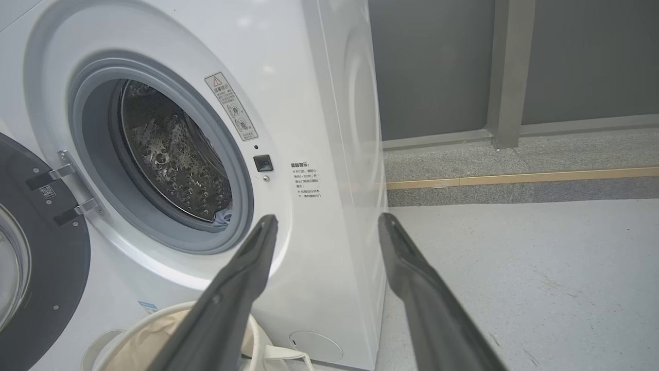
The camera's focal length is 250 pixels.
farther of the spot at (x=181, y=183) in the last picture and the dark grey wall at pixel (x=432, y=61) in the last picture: dark grey wall at pixel (x=432, y=61) in the last picture
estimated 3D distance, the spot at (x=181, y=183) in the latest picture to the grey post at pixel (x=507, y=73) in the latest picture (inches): 44.0
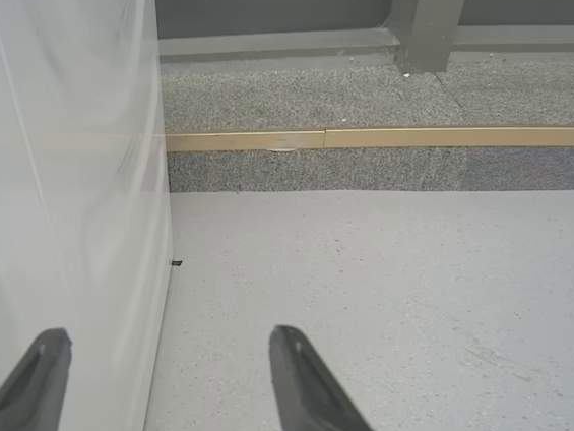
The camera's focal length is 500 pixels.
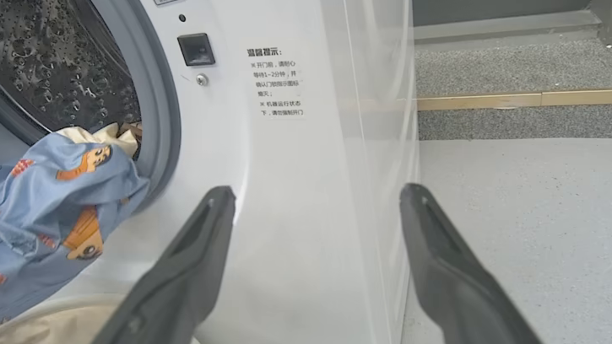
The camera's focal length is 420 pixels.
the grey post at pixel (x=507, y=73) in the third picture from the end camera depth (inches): 35.8
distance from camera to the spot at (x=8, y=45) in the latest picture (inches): 18.9
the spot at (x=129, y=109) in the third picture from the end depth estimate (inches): 18.4
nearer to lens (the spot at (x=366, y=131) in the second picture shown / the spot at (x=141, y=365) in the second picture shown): spot at (x=141, y=365) in the second picture shown
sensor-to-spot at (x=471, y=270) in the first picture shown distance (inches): 27.5
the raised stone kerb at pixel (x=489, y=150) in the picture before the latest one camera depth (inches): 36.8
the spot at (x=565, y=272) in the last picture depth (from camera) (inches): 25.3
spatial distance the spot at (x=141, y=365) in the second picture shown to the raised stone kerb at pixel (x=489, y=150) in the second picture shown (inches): 27.6
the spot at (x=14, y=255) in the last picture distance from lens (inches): 12.1
